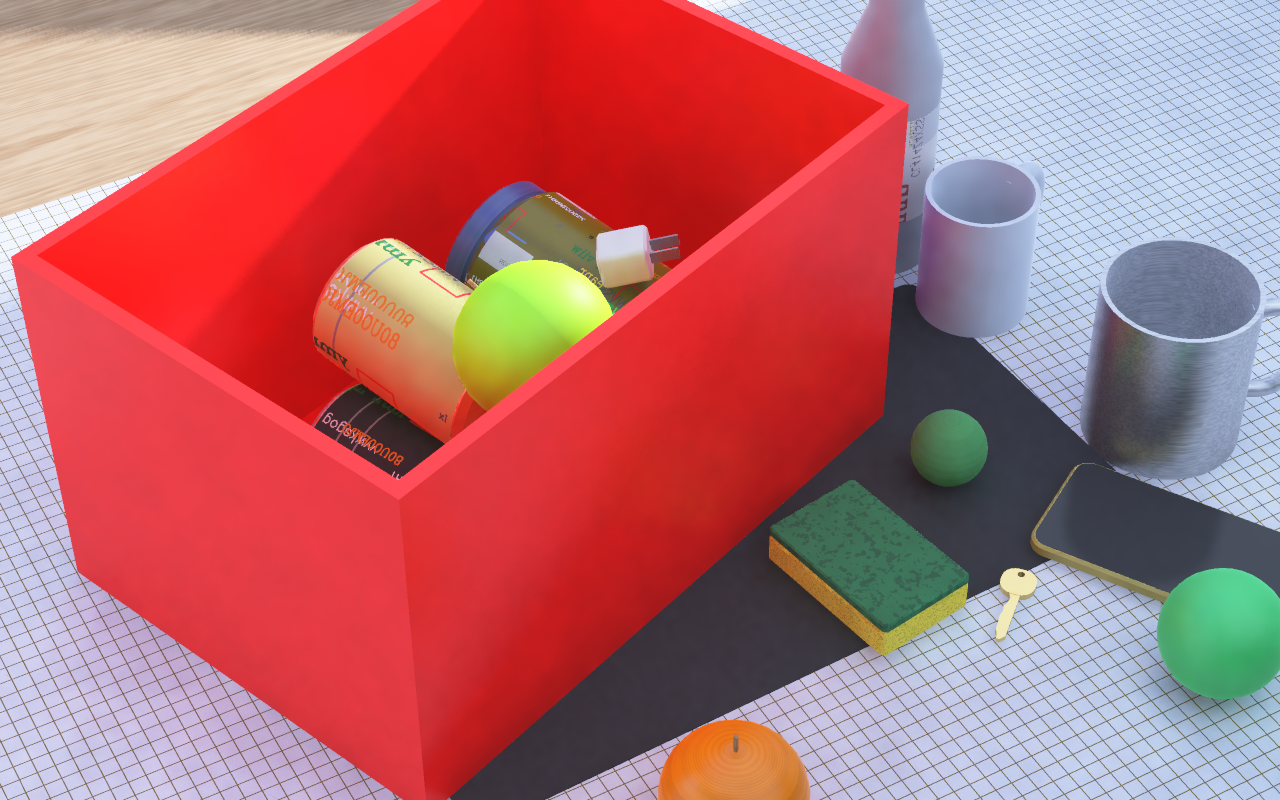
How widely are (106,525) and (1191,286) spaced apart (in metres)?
0.614

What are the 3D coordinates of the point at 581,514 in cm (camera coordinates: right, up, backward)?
(-2.9, -5.6, -128.5)

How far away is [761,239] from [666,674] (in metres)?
0.235

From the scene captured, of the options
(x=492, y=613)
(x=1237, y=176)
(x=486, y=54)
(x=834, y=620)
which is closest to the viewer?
(x=492, y=613)

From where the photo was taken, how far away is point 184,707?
135.3 centimetres

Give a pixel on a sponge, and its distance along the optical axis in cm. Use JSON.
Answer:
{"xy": [868, 566], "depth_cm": 139.0}

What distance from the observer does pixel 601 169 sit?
61.04 inches

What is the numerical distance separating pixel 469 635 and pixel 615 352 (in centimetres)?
15.2

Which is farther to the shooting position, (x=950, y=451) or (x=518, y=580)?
(x=950, y=451)

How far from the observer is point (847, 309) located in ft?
4.643

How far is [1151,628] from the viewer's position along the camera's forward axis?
1392mm

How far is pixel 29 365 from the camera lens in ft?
5.077

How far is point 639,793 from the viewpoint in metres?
1.311

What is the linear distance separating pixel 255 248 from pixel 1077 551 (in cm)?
47.0

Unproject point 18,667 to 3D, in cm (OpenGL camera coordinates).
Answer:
(-32.4, -13.9, -137.3)

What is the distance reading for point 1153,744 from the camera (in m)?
1.333

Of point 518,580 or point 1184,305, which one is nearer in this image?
point 518,580

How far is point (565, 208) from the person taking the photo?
1.434 metres
